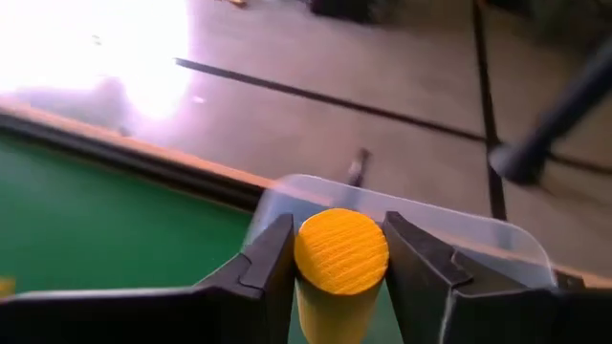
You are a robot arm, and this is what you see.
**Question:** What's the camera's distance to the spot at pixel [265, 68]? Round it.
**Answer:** 1.8m

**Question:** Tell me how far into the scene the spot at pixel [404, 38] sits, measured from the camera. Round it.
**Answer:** 2.3m

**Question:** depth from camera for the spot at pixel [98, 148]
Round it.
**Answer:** 0.3m

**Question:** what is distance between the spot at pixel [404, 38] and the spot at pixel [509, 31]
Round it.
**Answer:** 1.0m

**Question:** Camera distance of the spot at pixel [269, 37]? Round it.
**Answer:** 2.0m

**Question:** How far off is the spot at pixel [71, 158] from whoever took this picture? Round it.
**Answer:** 0.3m

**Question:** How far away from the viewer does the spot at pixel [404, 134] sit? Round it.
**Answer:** 1.6m

